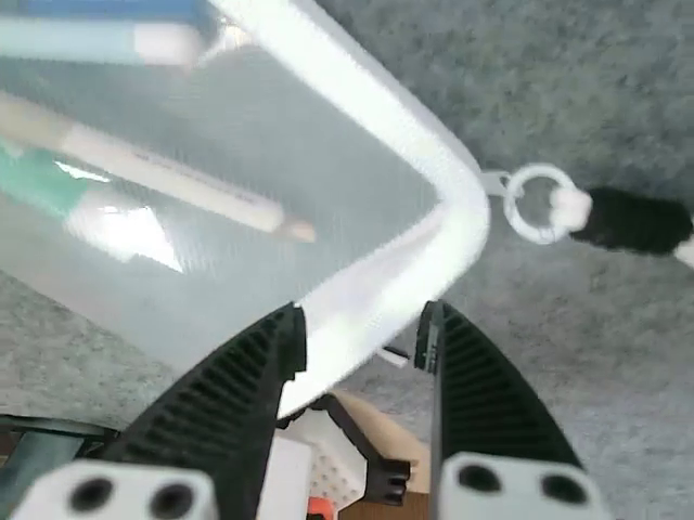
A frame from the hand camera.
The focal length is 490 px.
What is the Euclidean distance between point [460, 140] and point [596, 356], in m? 0.107 meters
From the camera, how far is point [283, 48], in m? 0.125 meters
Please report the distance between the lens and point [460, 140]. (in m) 0.143 meters
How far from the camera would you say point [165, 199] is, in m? 0.166 meters
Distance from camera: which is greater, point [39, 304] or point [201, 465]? Point [39, 304]
